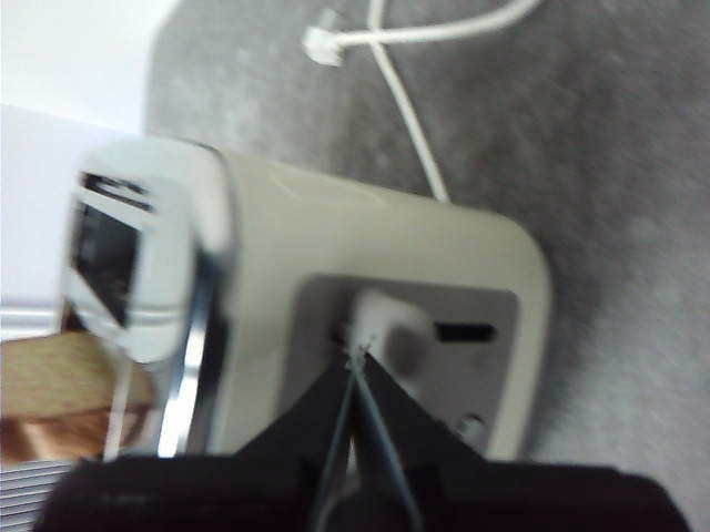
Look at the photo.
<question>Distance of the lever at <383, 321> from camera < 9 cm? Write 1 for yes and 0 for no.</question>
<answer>0</answer>
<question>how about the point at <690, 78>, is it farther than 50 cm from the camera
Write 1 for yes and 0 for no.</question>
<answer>0</answer>
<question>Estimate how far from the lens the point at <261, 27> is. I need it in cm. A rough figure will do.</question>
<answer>approx. 55 cm</answer>
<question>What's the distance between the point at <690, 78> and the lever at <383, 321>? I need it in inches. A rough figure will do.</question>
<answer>approx. 7 in</answer>
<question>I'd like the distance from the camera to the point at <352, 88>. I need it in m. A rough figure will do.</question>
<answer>approx. 0.40 m</answer>
